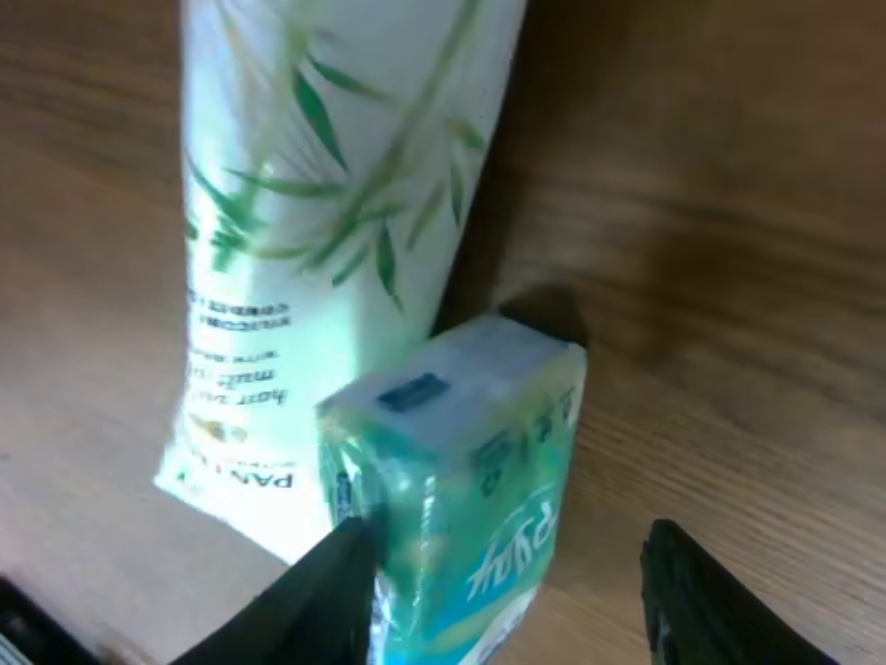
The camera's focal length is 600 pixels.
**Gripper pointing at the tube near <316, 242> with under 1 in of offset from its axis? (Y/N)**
N

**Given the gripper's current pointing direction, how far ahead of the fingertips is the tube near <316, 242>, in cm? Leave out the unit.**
2.2

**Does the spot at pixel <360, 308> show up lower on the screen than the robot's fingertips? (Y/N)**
N

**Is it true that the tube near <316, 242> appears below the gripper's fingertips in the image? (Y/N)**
N

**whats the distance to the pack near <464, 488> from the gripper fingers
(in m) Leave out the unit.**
0.014

